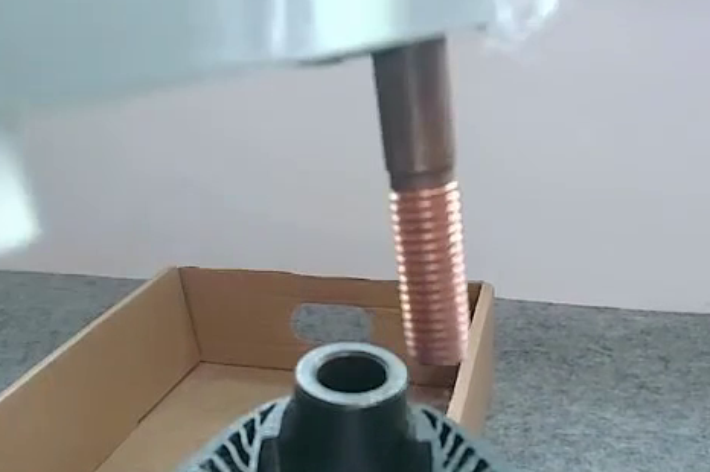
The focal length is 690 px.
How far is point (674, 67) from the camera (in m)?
0.38
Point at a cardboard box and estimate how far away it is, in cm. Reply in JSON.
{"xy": [115, 413], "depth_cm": 34.2}
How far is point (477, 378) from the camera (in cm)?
31.0
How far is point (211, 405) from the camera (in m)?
0.38
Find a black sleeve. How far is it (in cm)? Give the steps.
Pixel: (349, 445)
Endpoints: (279, 465), (414, 454)
Span in the image = sqrt((414 - 279)**2 + (465 - 454)**2) = 135 px
Actual span ~ 2.2 cm
Distance = focal length * actual span / span in the image = 690 * 2.2 / 135 = 11.2 cm
